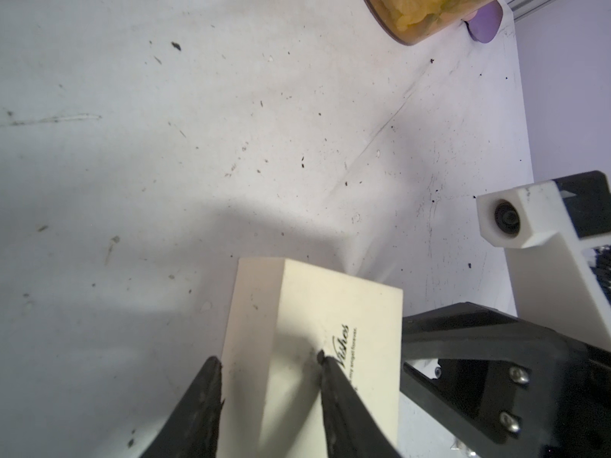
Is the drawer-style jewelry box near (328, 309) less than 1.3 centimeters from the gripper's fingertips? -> No
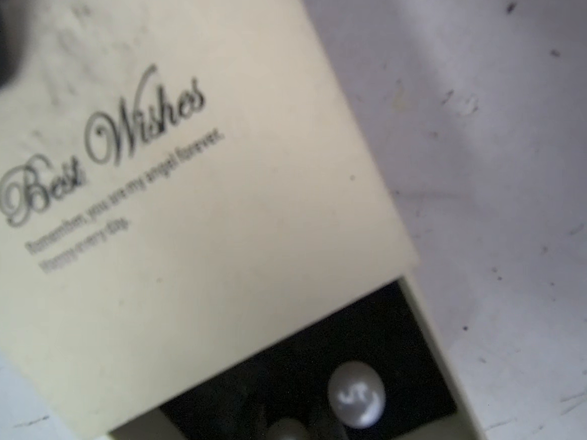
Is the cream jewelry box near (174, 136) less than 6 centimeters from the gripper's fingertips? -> No
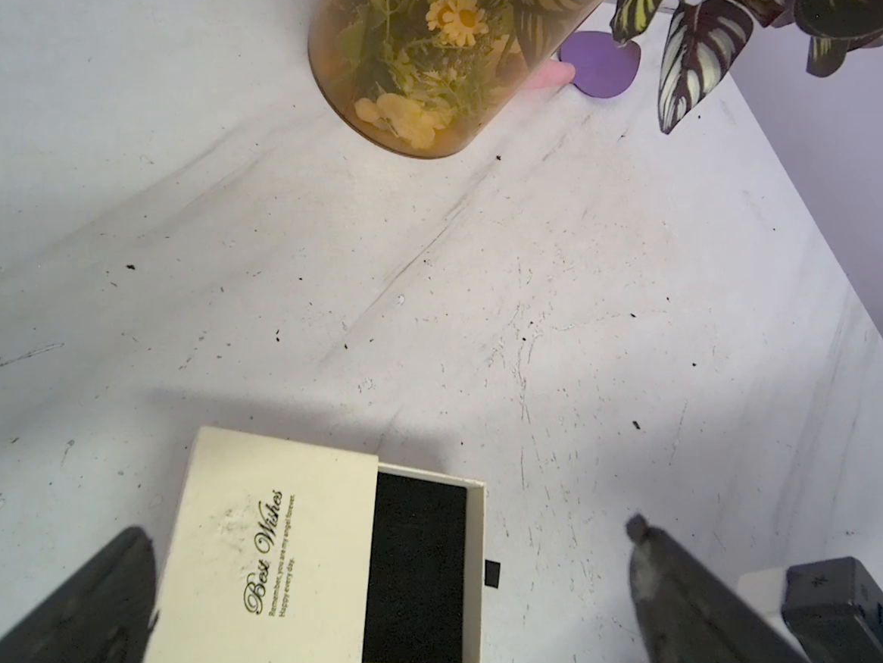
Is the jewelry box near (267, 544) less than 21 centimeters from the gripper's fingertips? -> Yes
